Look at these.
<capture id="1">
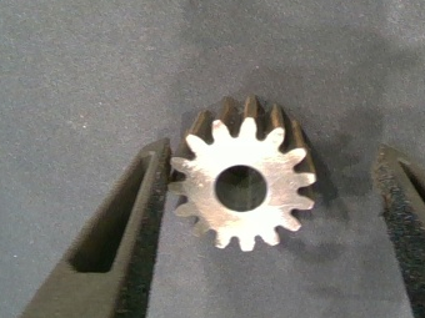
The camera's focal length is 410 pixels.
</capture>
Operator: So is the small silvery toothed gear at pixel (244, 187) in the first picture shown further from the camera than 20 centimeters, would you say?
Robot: No.
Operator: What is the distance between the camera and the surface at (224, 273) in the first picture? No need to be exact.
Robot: 16 centimeters.
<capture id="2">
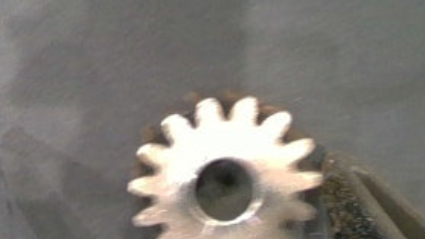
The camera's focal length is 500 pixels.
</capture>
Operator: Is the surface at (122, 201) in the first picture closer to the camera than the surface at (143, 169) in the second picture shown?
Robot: Yes.
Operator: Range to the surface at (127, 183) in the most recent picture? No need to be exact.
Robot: 14 centimeters.
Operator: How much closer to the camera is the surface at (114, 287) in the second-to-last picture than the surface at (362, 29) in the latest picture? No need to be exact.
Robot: 7 centimeters.
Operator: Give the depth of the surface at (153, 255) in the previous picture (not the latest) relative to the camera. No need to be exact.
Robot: 10 centimeters.
